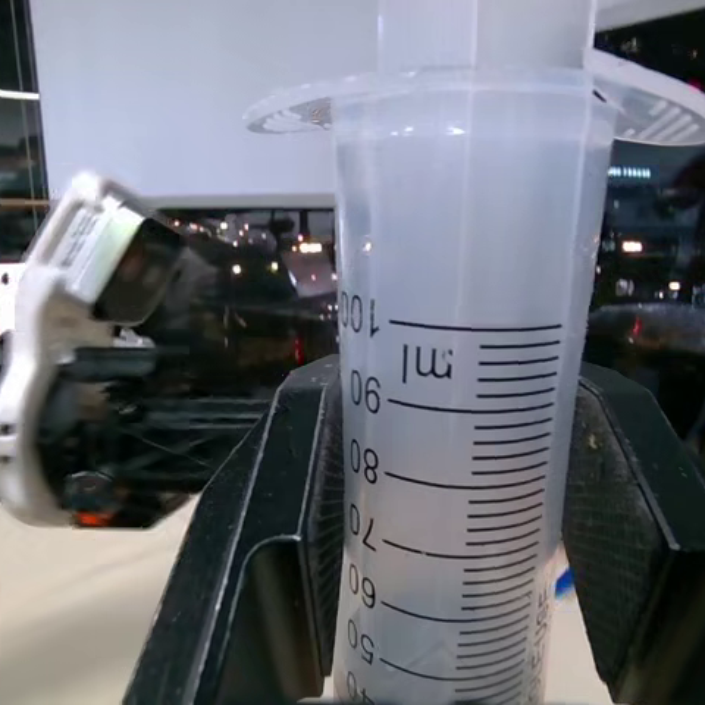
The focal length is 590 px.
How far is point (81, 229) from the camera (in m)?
0.188
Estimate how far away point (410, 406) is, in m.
0.070
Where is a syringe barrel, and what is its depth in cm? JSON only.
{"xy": [473, 175], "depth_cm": 6.3}
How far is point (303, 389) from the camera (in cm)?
7.9
